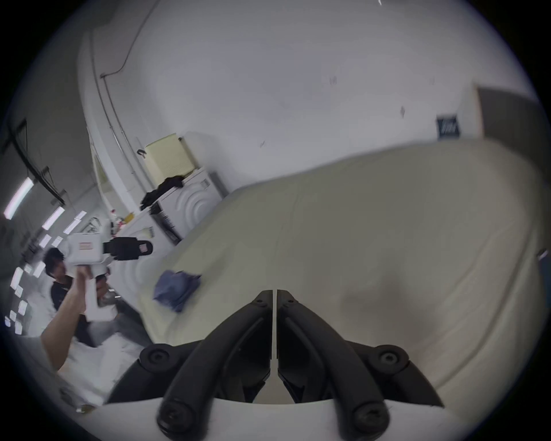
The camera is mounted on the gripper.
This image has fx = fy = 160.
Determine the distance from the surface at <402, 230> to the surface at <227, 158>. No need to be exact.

Somewhere around 140 centimetres.

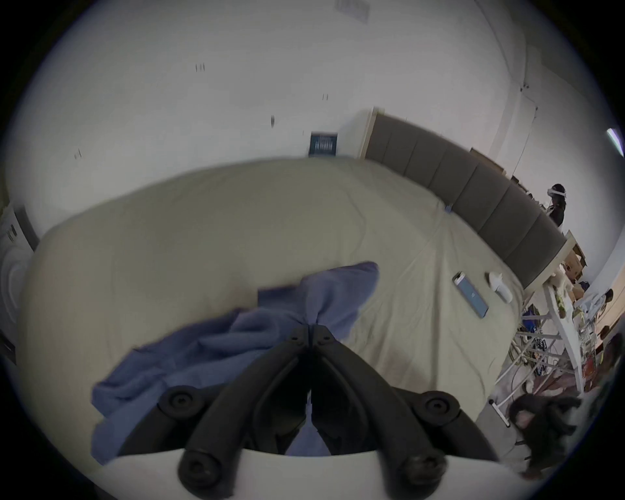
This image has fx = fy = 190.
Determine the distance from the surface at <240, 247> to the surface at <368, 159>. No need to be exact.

Somewhere around 95 centimetres.

